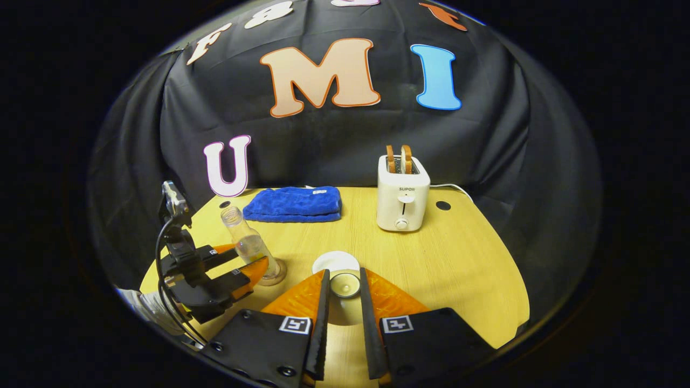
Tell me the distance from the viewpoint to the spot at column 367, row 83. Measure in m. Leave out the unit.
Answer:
0.442
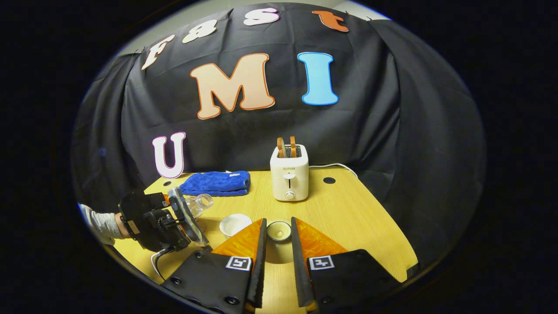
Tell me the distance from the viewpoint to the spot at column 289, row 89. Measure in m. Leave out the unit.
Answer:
0.544
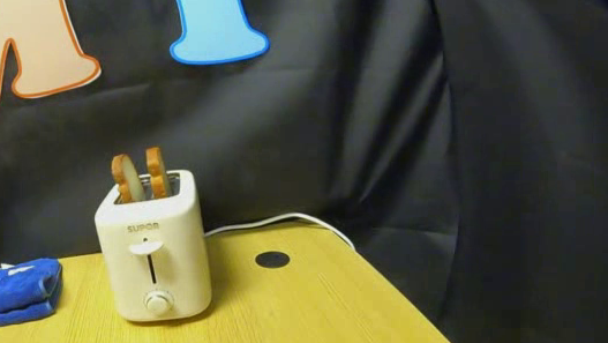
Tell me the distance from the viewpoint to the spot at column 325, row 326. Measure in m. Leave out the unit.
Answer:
0.402
